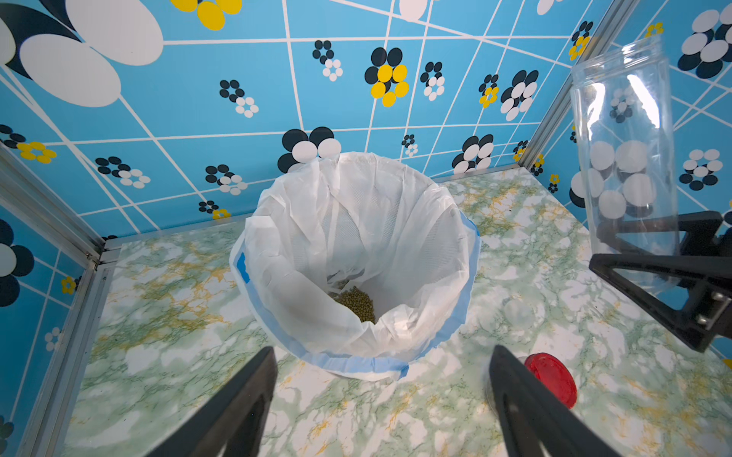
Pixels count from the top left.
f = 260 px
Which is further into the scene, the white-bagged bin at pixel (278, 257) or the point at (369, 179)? The point at (369, 179)
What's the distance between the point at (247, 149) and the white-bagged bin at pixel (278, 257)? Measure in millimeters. 362 mm
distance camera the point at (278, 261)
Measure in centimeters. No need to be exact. 24 cm
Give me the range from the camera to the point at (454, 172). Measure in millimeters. 845 mm
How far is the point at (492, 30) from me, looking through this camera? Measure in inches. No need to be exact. 22 in
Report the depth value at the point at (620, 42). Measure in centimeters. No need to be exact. 65 cm
